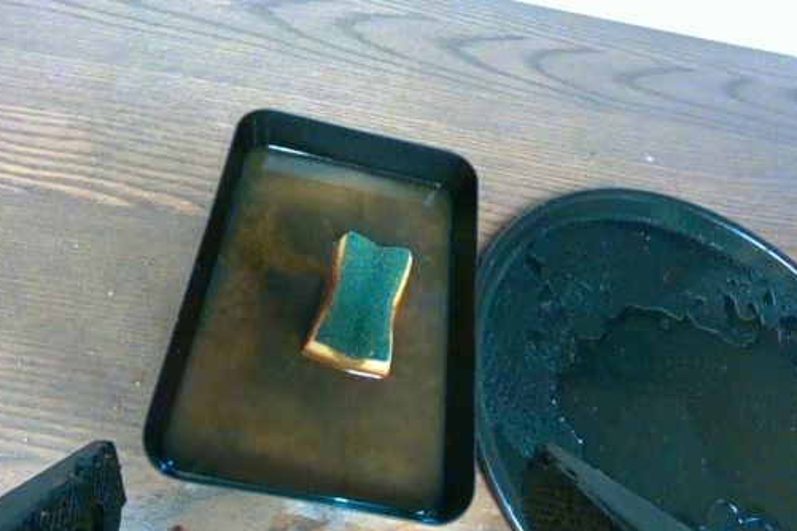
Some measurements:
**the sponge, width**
~4.7 cm.

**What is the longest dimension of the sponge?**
~9.0 cm.

